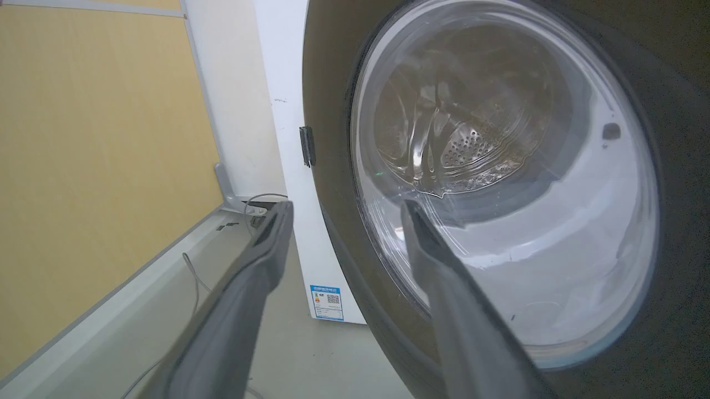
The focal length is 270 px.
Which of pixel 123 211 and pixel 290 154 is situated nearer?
pixel 290 154

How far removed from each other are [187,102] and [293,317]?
0.789 metres

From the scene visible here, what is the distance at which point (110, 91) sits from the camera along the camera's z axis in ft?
2.218

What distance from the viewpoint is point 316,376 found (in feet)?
1.837

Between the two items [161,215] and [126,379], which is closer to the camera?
[126,379]

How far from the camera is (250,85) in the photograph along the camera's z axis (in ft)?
3.100

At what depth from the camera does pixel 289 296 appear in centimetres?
75.7

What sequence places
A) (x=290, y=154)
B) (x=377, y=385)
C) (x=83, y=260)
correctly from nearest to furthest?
(x=290, y=154) < (x=377, y=385) < (x=83, y=260)

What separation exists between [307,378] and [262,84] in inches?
34.73

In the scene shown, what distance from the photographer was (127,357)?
2.049ft

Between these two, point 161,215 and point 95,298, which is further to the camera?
point 161,215

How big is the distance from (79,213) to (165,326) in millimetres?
357

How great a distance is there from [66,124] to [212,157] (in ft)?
1.525

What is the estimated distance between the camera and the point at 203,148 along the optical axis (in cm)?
99.6

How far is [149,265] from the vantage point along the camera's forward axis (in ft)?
2.711

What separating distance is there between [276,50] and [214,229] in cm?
92.5

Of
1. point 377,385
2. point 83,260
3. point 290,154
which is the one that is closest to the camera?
point 290,154

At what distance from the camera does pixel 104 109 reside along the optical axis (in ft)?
2.191

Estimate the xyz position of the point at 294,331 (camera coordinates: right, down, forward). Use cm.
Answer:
(-14.0, 33.8, 65.8)

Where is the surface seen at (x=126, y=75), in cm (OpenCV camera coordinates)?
(-61.7, -32.7, 71.2)

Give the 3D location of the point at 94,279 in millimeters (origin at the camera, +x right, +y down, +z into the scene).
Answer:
(-671, 224, 676)

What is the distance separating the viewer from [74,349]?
0.633 m

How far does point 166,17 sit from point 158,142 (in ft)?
1.281
